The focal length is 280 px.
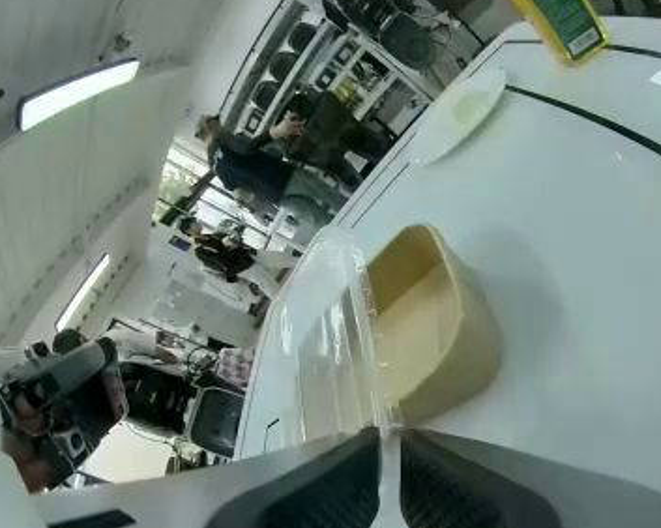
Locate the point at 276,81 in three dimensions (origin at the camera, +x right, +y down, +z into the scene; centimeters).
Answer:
(-66.2, -203.6, 296.8)

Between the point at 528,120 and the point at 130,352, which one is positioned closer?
the point at 528,120

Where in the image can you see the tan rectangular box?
[439, 322]

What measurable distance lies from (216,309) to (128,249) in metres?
2.00

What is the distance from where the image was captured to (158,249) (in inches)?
222.51

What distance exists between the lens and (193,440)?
126.4 centimetres

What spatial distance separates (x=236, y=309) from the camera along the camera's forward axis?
5.63 m

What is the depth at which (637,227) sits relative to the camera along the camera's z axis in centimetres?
8.5

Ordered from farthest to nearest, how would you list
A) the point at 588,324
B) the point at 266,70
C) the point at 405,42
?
the point at 266,70
the point at 405,42
the point at 588,324

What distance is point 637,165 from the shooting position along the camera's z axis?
0.09 meters

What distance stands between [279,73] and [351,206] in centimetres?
319.1

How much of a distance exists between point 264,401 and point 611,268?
1.555 feet

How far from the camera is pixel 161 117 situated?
363.6cm

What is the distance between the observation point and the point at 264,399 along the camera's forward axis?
440 mm

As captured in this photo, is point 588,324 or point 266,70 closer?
point 588,324

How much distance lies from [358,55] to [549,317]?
11.189 feet

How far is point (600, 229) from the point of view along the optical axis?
0.10 m

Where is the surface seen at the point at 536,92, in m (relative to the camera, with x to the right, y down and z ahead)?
(0.174, -0.159, 0.192)
